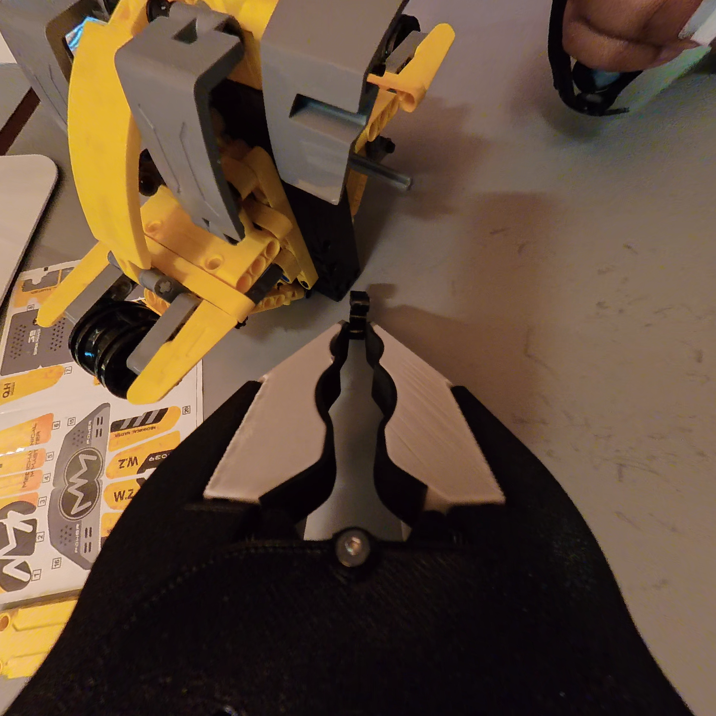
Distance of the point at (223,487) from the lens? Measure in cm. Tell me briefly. The depth of the point at (223,487) is 6.6cm.
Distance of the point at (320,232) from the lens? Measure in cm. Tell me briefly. The depth of the point at (320,232) is 12.5cm.
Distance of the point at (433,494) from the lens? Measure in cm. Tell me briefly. The depth of the point at (433,494) is 6.5cm.
